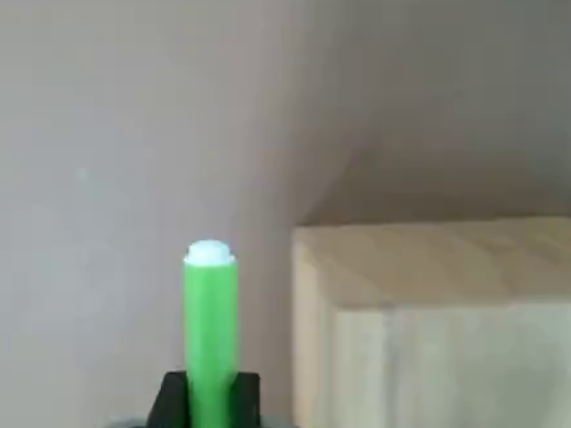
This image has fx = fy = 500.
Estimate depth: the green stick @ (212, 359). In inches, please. Depth: 6 inches.
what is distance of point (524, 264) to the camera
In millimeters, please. Somewhere near 333 millimeters.
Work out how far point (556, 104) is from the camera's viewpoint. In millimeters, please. Roughly 470 millimeters from the viewpoint.
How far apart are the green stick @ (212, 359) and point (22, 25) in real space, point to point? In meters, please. They're about 0.39 meters apart.
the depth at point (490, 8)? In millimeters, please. Estimated at 448 millimeters.
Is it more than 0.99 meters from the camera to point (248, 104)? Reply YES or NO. NO
